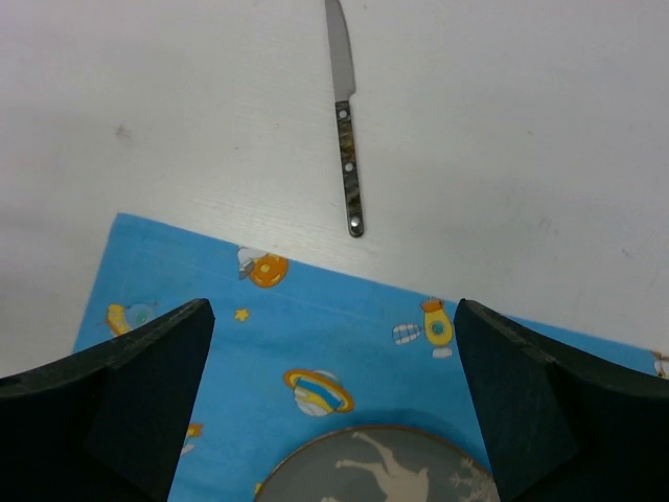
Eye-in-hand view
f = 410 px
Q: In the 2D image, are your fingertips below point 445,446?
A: no
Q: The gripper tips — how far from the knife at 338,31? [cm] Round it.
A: about 30 centimeters
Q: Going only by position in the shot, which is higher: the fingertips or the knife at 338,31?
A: the knife at 338,31
